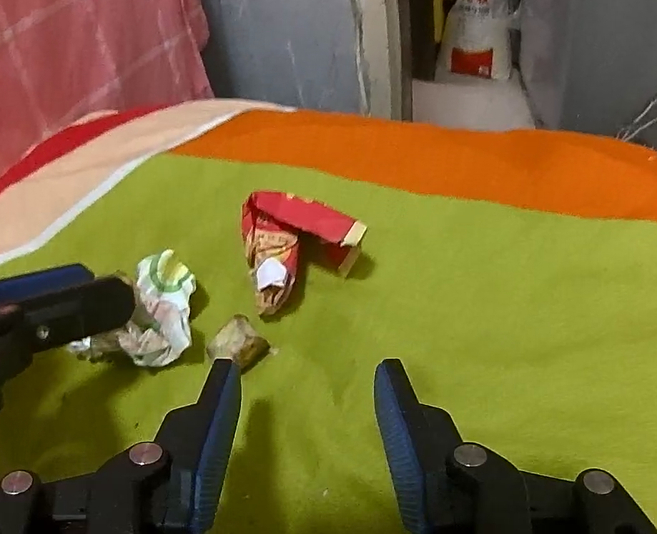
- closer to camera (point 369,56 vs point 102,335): Point 102,335
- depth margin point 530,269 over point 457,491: 0.083 m
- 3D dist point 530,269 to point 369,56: 0.517 m
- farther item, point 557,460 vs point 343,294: Point 343,294
